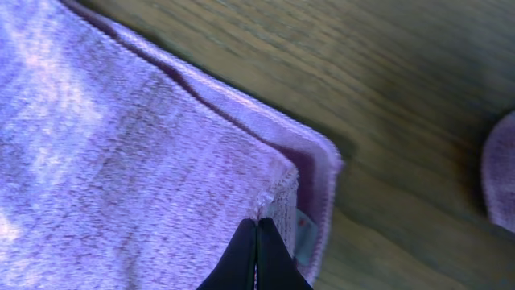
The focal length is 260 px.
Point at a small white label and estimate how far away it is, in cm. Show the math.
Location: (302, 234)
Edges: (304, 267), (307, 215)
Apparent size = √((307 − 304)² + (267 − 215)²) = 52 px
Real size ≈ 2.5 cm
Depth = focal length × real size ÷ apparent size = 260 × 2.5 ÷ 52 = 12.5 cm
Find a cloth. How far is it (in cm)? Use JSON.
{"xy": [121, 162], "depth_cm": 12.9}
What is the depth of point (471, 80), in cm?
14.6
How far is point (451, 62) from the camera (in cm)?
14.6
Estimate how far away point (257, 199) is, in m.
0.132
